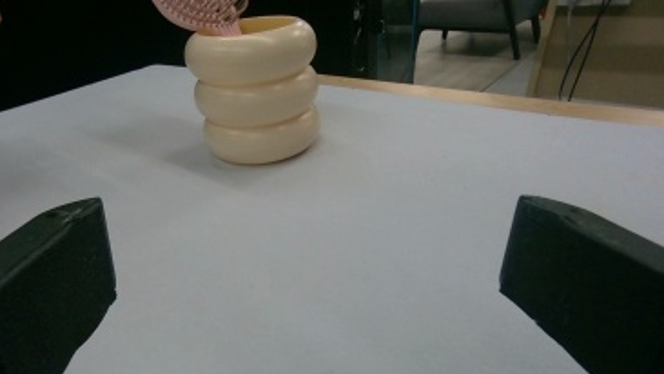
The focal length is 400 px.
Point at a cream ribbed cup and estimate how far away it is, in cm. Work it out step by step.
Position in the image: (254, 88)
Opposite edges: (194, 93), (316, 88)
Span in the image = sqrt((316 - 194)^2 + (93 - 88)^2) = 122 px
True span: about 9.5 cm
Depth = focal length * true span / span in the image = 400 * 9.5 / 122 = 31.1 cm
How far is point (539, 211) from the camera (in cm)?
7.1
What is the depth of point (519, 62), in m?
2.841
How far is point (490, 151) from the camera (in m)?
0.304
